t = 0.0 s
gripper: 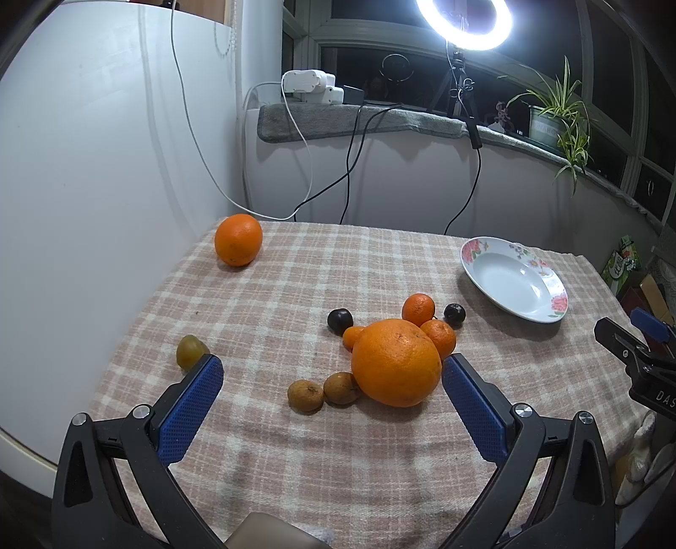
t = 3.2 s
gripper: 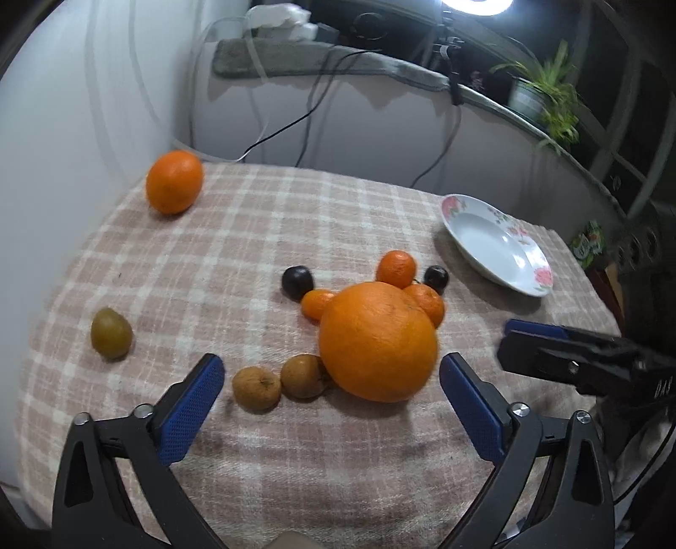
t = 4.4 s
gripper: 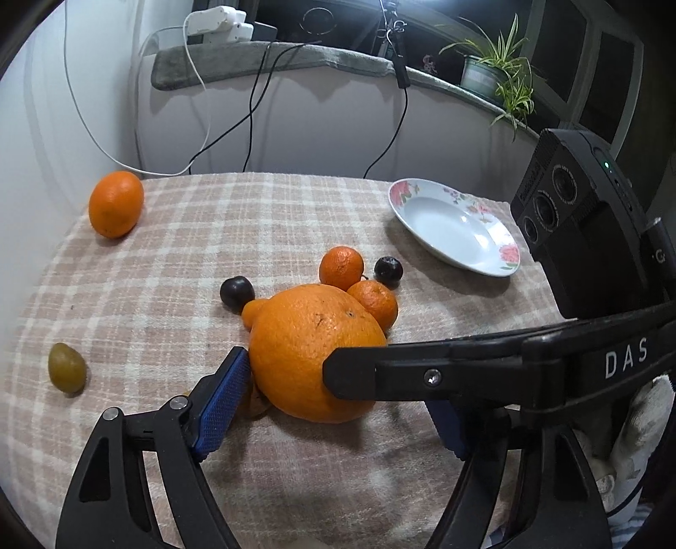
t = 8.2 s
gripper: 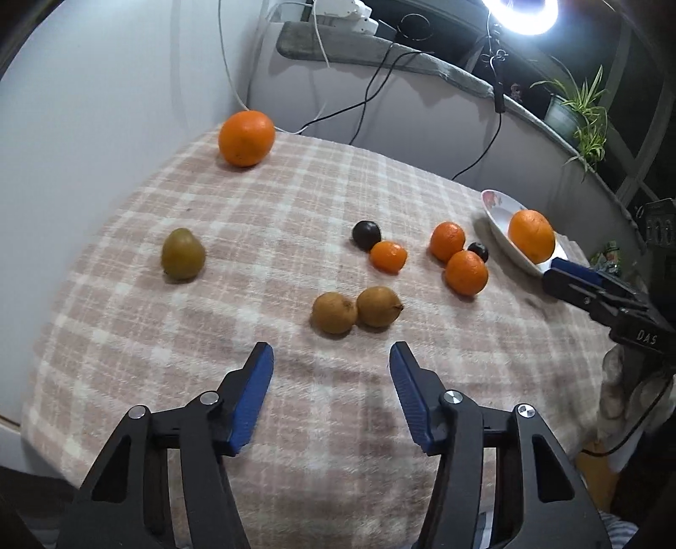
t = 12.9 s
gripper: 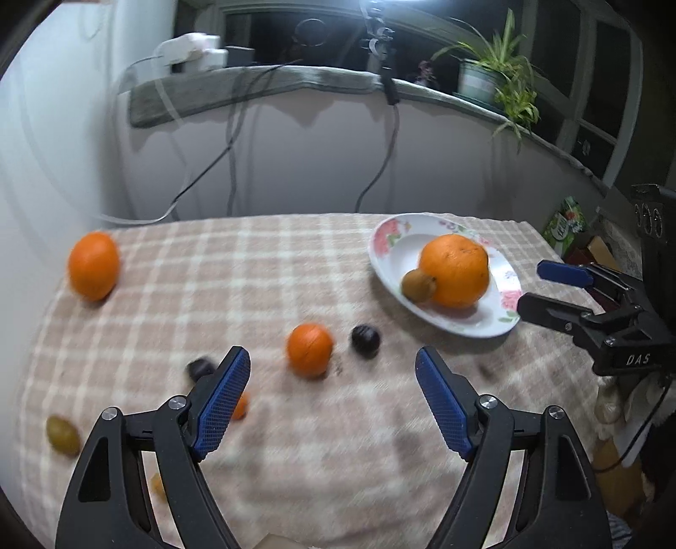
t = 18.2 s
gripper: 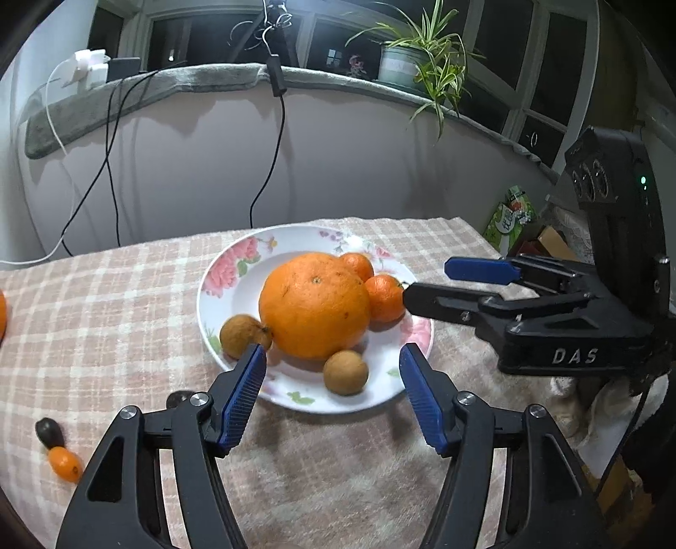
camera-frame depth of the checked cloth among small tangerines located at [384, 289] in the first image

304mm.

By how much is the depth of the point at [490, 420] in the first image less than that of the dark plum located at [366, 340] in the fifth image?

126mm.

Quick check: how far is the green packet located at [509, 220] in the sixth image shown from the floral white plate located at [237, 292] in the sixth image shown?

783mm.

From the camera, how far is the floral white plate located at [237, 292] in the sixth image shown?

191mm.

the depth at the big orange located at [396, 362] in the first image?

158mm.

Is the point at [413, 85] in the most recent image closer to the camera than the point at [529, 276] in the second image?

No.

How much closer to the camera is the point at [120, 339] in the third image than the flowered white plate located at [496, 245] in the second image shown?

167mm.

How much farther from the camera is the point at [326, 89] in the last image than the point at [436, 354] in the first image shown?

150mm.

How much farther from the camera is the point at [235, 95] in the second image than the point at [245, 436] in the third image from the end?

290mm.

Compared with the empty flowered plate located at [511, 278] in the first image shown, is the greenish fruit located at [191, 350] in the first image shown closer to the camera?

Yes.

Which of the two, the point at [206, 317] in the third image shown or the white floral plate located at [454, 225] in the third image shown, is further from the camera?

The white floral plate located at [454, 225] in the third image shown.

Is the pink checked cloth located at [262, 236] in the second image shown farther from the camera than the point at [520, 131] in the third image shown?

No.

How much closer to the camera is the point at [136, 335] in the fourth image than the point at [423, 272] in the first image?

208mm.

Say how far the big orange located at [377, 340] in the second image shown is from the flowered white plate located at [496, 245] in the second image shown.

287mm.

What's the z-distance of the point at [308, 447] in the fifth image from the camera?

141mm.

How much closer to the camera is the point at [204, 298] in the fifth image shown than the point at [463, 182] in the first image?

276mm.

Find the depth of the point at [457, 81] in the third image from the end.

344mm.

